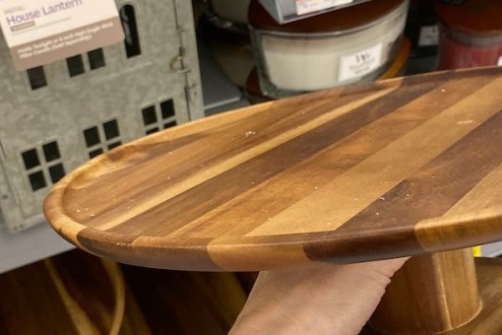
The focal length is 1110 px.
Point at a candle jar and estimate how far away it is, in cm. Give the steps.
Pixel: (327, 45)
Edge pixels: (257, 61), (402, 29)
Size in the image = sqrt((402 - 257)^2 + (61 - 29)^2) = 148 px
Actual size ≈ 13.3 cm
Depth = focal length * actual size / size in the image = 1110 * 13.3 / 148 = 99.8 cm
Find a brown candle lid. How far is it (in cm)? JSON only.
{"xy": [330, 18], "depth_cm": 97.6}
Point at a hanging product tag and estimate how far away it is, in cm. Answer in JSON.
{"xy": [52, 1], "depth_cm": 77.4}
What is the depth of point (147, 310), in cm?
115.3
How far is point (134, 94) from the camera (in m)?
0.86
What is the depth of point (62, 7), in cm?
77.8
